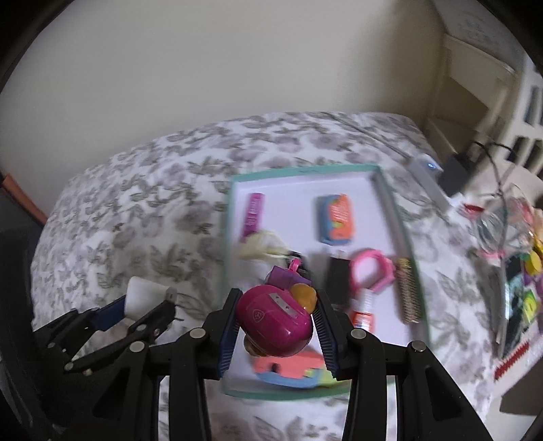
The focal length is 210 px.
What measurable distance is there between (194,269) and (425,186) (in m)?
0.39

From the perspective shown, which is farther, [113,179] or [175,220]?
[113,179]

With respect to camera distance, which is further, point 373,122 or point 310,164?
point 373,122

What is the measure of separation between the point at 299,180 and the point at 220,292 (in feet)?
0.65

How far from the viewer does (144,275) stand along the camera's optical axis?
0.910 ft

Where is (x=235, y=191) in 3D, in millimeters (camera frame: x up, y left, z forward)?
(72, 61, 311)

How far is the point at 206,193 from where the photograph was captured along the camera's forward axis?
1.101ft

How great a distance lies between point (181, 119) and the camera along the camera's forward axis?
0.45 metres

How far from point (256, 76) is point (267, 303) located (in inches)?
19.22

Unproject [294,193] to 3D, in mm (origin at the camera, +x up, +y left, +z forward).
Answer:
(68, -29, 307)

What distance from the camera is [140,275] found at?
278mm

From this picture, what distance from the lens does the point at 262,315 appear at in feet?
0.30

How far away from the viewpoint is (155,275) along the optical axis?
27.5cm

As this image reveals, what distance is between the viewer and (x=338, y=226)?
0.25m

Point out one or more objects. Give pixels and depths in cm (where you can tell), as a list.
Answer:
- hairbrush (407, 292): 20.0 cm
- tray (390, 204): 26.0 cm
- bed (136, 210): 34.3 cm
- pouch (287, 277)
- flat box (253, 212): 28.8 cm
- charger (455, 173)

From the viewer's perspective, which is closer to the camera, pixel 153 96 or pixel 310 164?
pixel 310 164

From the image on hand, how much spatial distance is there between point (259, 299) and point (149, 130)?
2.015ft

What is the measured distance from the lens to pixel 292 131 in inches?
15.26
